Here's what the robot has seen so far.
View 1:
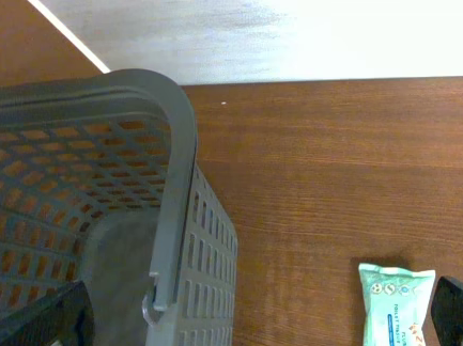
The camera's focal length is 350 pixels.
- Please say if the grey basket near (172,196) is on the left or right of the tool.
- With respect to the fingers, the grey basket near (172,196) is located on the left.
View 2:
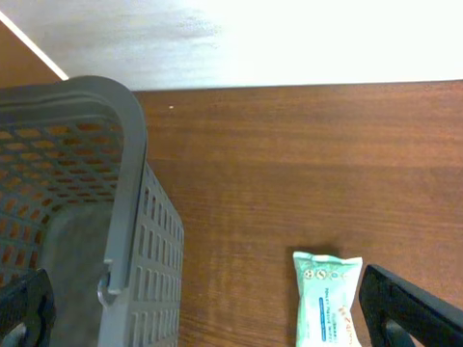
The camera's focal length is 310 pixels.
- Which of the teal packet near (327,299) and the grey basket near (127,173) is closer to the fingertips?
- Of the grey basket near (127,173) and the teal packet near (327,299), the one the claw is nearest to is the grey basket.
